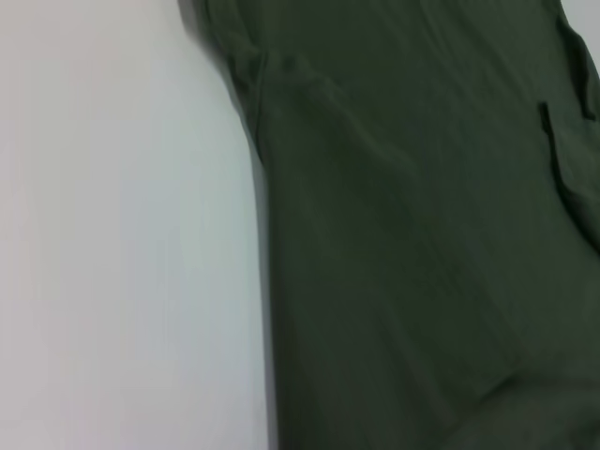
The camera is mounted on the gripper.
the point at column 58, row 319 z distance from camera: 18.2 centimeters
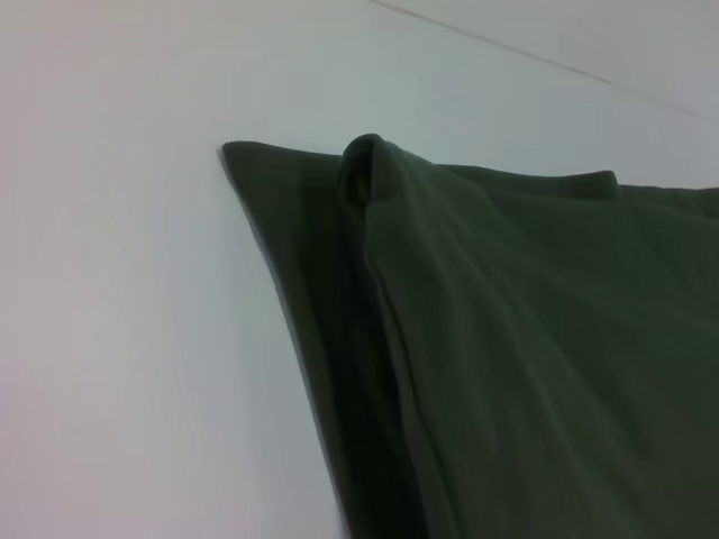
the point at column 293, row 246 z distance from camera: 26.0 centimeters
